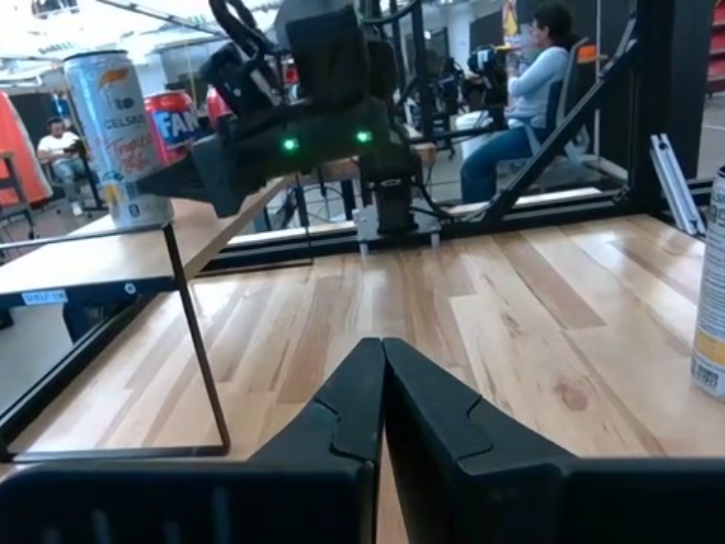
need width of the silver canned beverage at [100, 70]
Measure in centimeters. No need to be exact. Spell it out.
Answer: five centimetres
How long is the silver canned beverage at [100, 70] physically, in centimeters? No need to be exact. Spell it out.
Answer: fifteen centimetres
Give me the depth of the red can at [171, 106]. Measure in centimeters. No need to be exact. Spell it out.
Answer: fifty-seven centimetres
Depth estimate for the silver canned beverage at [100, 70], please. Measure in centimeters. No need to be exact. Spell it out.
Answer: thirty-nine centimetres
